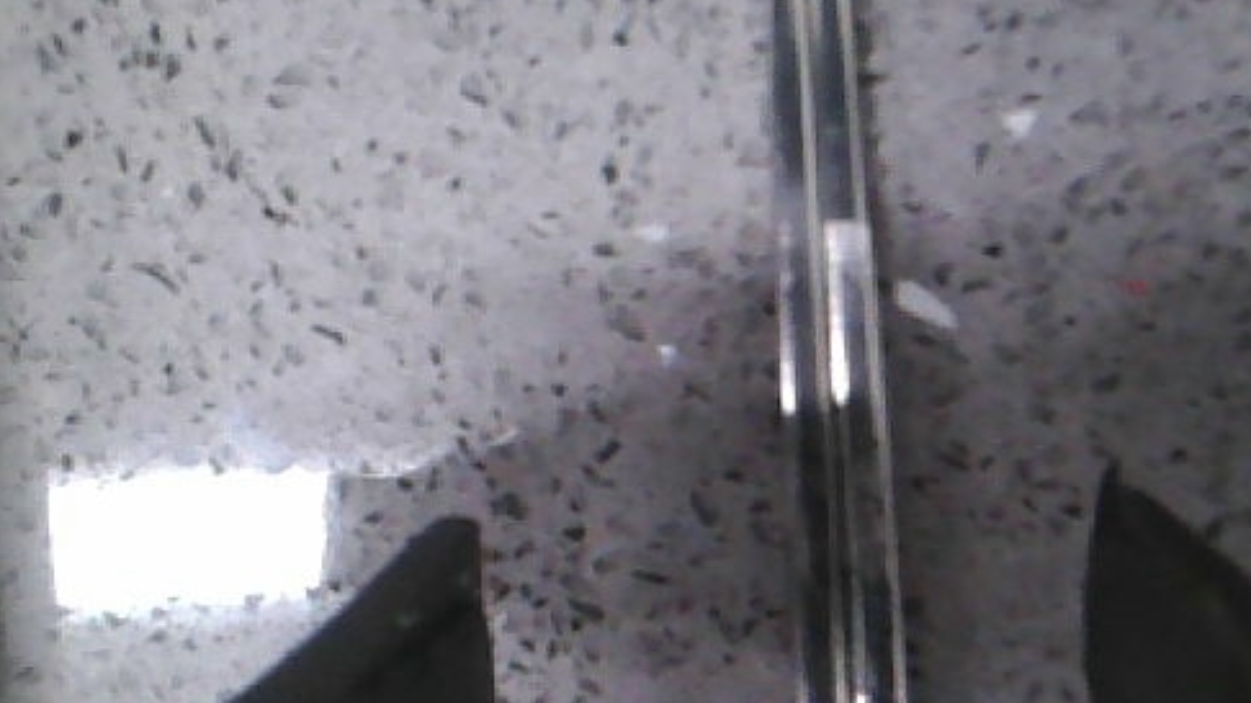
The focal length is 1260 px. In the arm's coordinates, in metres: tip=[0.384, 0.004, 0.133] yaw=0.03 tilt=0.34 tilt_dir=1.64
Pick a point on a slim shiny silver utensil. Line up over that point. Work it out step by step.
Slim shiny silver utensil: pixel (853, 652)
Going straight down, the gripper lands at: (800, 541)
Gap right in the picture ≈ 0.006 m
Gap up in the picture ≈ -0.012 m
Picture right, in the arm's axes = (cos(yaw), sin(yaw)) = (cos(0.03), sin(0.03)) = (1.000, 0.030)
Picture up, in the arm's axes = (-sin(yaw), cos(yaw)) = (-0.030, 1.000)
Move = gap right × picture right + gap up × picture up = 0.006 × (1.000, 0.030) + (-0.012) × (-0.030, 1.000) = (0.006, -0.012) m
New position = tip + move = (0.384, 0.004) + (0.006, -0.012) = (0.390, -0.008) m
Distance to move = √(0.006² + (-0.012)²) = 0.013 m
Lined up before the move (within 0.02 m)? 0.013 < 0.02, so yes
